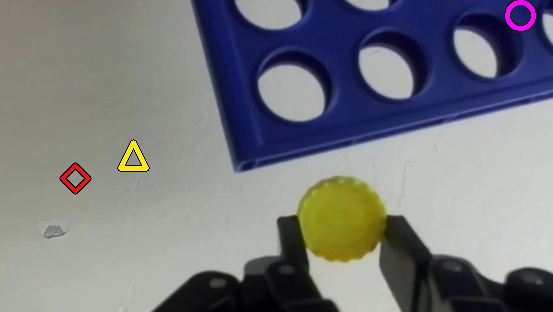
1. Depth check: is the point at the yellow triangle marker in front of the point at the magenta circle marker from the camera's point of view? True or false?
false
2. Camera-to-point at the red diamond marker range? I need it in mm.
331
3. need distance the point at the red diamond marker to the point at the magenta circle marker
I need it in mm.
286
